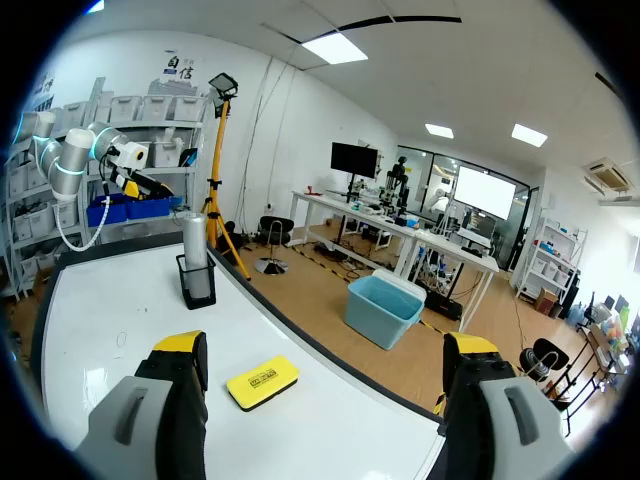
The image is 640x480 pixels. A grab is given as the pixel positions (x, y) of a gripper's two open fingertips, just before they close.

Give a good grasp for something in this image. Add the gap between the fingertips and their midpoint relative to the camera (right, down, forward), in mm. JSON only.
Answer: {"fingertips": [[241, 371], [280, 406]], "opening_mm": 86, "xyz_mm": [-98, 216, 251]}

